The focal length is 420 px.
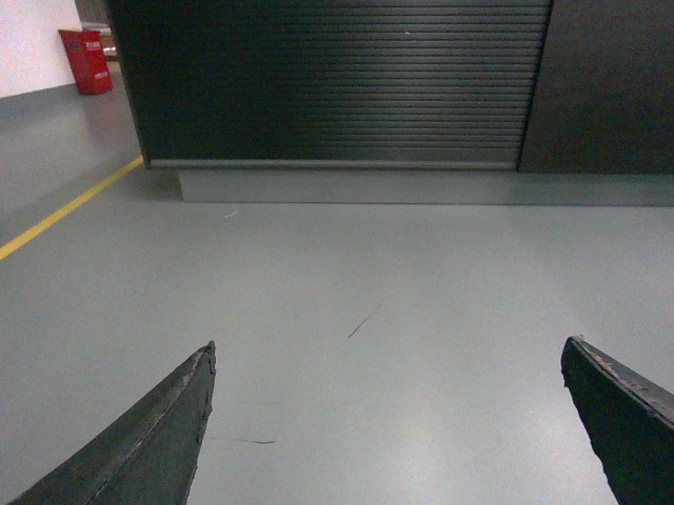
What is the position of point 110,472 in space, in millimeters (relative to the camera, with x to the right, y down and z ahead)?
(-36, 33, 65)

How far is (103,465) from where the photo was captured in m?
0.066

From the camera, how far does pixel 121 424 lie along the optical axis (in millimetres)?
74

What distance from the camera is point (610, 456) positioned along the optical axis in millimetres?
85

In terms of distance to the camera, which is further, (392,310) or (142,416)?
(392,310)

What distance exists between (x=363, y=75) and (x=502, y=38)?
0.436 metres

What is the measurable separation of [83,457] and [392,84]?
4.736 ft

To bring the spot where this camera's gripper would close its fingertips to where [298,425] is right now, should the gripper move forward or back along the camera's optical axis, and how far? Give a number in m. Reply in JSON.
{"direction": "forward", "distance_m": 0.686}

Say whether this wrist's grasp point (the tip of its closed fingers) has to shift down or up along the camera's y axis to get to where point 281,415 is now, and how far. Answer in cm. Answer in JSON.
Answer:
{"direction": "down", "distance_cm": 27.3}

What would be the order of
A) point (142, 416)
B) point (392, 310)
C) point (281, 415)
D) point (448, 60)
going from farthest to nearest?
point (448, 60), point (392, 310), point (281, 415), point (142, 416)

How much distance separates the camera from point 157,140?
1489 millimetres

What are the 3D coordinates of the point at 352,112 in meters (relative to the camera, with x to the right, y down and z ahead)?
(0.021, -0.497, 1.411)

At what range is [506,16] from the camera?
4.139 ft

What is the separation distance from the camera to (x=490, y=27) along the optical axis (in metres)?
1.278

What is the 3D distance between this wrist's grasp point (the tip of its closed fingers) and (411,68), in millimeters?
1406

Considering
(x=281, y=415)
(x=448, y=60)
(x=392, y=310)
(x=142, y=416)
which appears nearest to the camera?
(x=142, y=416)

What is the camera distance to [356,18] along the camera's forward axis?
1.278 metres

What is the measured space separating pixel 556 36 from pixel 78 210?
176.6cm

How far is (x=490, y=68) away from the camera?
1.332 m

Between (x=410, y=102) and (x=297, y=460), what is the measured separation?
113.1cm

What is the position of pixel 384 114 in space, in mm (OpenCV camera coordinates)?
(130, -490, 1410)

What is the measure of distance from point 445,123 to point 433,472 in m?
1.100

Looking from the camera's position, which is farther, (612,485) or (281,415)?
(281,415)

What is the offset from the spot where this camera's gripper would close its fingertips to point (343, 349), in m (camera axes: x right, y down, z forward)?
(-0.014, 0.180, 0.857)

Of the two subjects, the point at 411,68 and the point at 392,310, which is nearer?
the point at 392,310

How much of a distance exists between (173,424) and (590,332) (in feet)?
3.711

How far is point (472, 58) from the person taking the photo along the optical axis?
1319mm
